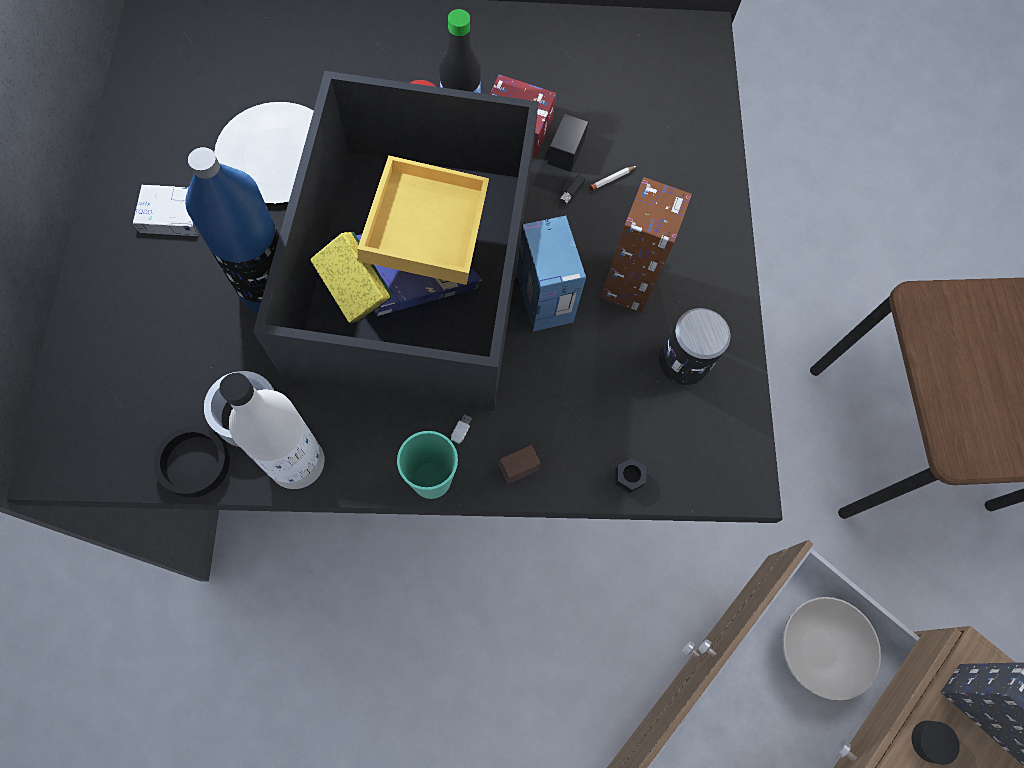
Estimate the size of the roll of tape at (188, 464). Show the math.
Physical span ≈ 9.7 cm
Opposite edges: (166, 487), (217, 436)
Apparent span = √((217 - 166)² + (487 - 436)²) = 72 px
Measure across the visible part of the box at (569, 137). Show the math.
Physical span ≈ 7.9 cm
Opposite edges: (557, 166), (577, 118)
Apparent span = √((577 - 557)² + (166 - 118)²) = 52 px
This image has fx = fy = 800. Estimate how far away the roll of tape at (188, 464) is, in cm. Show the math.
Distance from the camera = focal length · physical span / apparent span = 800 · 9.7 / 72 = 107.8 cm
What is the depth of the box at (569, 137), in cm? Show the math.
Distance from the camera = focal length · physical span / apparent span = 800 · 7.9 / 52 = 121.5 cm
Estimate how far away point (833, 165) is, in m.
2.343
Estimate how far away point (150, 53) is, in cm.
131.0
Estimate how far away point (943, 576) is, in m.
1.942
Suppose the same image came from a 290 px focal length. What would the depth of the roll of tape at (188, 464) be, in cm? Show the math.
Distance from the camera = focal length · physical span / apparent span = 290 · 9.7 / 72 = 39.1 cm
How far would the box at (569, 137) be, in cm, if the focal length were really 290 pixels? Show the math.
Distance from the camera = focal length · physical span / apparent span = 290 · 7.9 / 52 = 44.1 cm
